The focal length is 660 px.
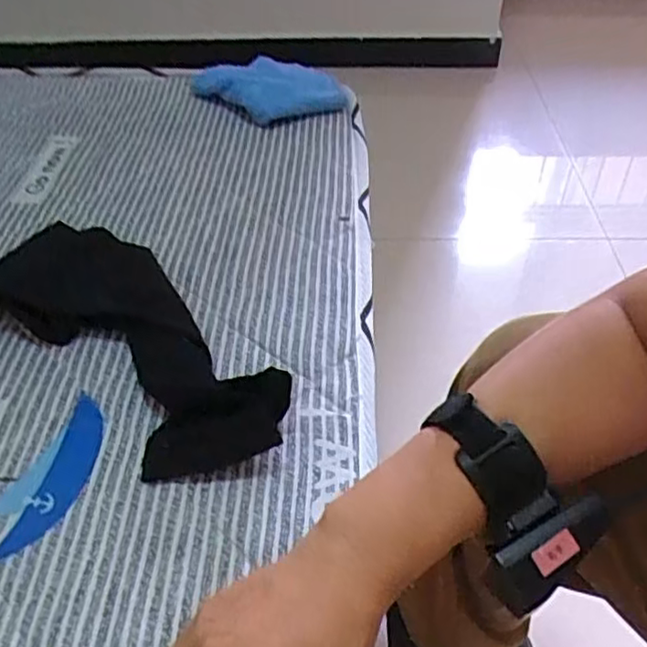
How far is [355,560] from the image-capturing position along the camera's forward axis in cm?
29.9

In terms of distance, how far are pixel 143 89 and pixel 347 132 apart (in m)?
0.264

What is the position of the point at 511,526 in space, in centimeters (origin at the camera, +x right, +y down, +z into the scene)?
(9.2, 10.0, 32.4)

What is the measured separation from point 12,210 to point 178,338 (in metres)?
0.263

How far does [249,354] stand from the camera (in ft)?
1.537

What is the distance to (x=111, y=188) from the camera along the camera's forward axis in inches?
24.98

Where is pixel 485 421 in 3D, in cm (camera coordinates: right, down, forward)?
(8.1, 4.9, 32.8)

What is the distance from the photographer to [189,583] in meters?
0.356

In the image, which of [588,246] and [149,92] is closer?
[149,92]

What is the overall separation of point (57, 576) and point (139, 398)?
0.400ft

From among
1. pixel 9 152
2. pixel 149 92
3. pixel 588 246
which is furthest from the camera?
pixel 588 246

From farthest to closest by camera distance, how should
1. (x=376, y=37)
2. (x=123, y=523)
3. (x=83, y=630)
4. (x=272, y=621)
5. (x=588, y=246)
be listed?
(x=376, y=37)
(x=588, y=246)
(x=123, y=523)
(x=83, y=630)
(x=272, y=621)

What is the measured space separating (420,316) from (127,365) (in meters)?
1.156

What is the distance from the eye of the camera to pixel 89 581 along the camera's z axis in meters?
0.358

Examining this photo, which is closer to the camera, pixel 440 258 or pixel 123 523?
pixel 123 523

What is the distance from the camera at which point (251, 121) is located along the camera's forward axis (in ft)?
2.370

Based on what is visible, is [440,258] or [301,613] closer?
[301,613]

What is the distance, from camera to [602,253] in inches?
54.13

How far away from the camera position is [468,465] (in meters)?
0.319

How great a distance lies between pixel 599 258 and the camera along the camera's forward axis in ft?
4.546

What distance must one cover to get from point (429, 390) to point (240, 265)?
4.039 ft

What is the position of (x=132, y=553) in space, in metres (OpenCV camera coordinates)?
(-0.107, 0.129, 0.369)

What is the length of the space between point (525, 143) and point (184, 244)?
82.96 inches
